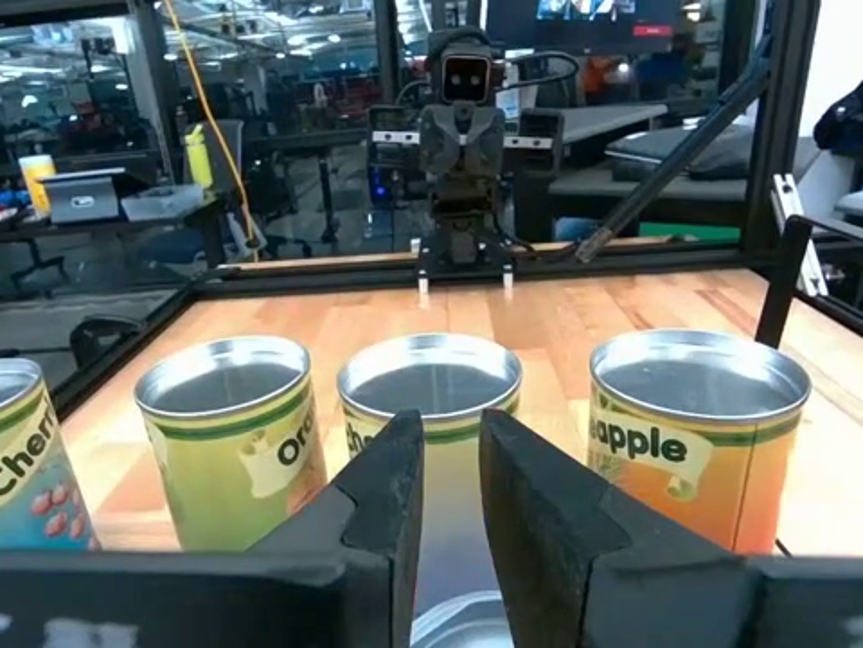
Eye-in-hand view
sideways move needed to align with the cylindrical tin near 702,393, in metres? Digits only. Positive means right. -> 0.101
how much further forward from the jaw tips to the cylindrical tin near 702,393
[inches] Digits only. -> 3.7
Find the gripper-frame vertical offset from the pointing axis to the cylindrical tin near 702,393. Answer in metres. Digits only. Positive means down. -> 0.038
